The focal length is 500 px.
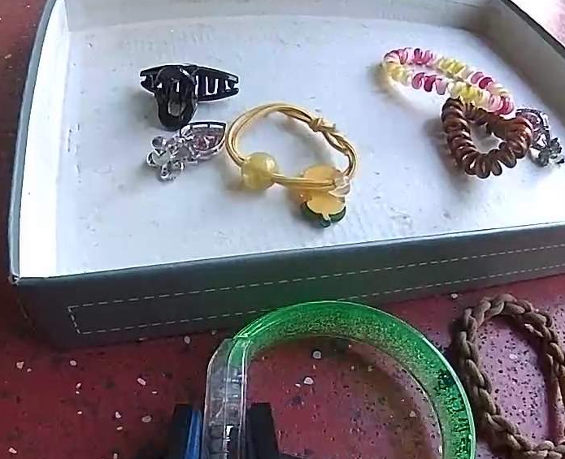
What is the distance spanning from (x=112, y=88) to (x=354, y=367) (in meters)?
0.163

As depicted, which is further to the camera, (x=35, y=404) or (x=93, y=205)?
(x=93, y=205)

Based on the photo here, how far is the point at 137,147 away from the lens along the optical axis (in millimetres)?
191

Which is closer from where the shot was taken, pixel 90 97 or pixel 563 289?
pixel 563 289

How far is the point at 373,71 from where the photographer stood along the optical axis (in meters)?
0.252

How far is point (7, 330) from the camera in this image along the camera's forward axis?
5.34 inches

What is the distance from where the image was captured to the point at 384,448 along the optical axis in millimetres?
130

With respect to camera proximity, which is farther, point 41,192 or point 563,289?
point 563,289

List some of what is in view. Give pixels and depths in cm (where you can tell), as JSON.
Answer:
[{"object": "yellow beaded hair tie", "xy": [293, 158]}, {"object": "pink-yellow spiral tie", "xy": [447, 76]}, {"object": "grey tray", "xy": [301, 296], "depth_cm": 13.9}, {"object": "brown spiral tie", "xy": [484, 137]}, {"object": "green bangle", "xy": [431, 385]}]

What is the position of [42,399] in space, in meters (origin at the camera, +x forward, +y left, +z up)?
(0.124, 0.067, -0.047)

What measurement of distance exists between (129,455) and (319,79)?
189mm

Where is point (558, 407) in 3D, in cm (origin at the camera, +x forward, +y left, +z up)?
(14.5, -9.6, -5.7)

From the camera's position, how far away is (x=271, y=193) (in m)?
0.182

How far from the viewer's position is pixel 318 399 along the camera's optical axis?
0.137m

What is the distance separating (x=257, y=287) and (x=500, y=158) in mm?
121

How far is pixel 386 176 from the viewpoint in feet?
0.648

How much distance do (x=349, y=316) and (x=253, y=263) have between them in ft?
0.119

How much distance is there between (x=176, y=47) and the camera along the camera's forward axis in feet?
0.803
